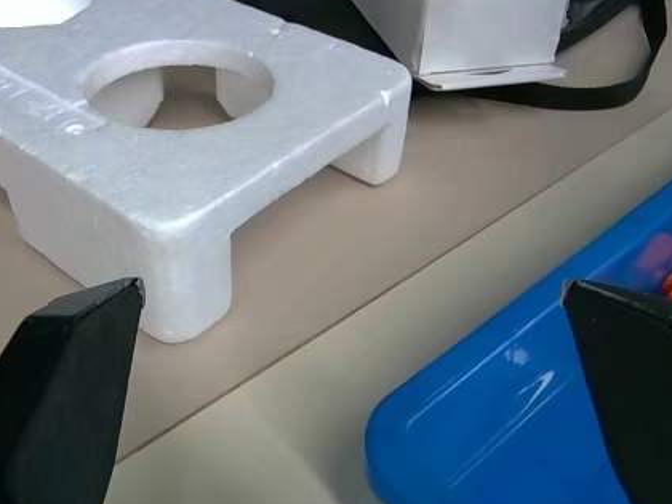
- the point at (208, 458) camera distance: 20 centimeters
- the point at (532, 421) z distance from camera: 21 centimeters
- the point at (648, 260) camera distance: 23 centimeters
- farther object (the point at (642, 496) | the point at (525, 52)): the point at (525, 52)
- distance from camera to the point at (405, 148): 35 centimeters
